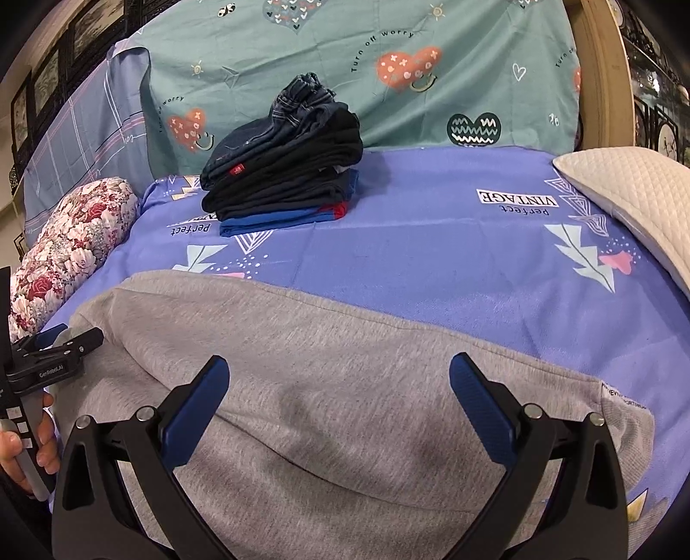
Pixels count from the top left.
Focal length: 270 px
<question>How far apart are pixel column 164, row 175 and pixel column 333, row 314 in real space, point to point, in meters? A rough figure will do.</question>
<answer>They're about 0.76 meters apart.</answer>
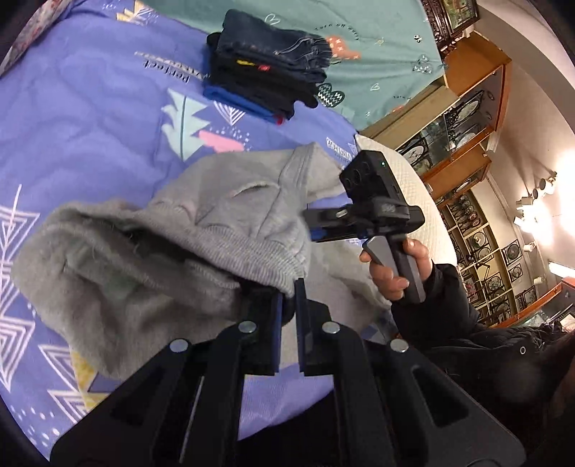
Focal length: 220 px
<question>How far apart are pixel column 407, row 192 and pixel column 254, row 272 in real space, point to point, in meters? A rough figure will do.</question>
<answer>They're about 0.85 meters apart.</answer>
